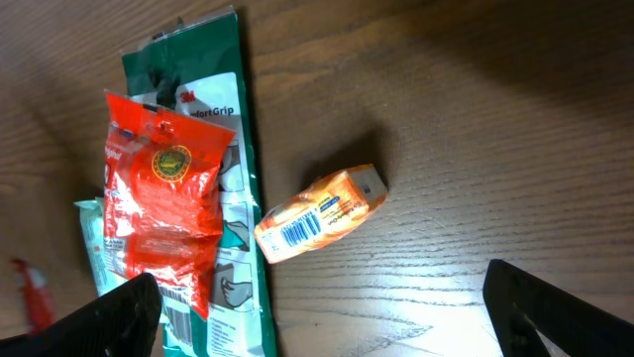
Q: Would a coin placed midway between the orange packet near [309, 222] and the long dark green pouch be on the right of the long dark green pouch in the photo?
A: yes
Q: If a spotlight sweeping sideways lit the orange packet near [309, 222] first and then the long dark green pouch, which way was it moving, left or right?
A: left
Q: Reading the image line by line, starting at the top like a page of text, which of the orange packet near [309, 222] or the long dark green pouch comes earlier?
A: the long dark green pouch
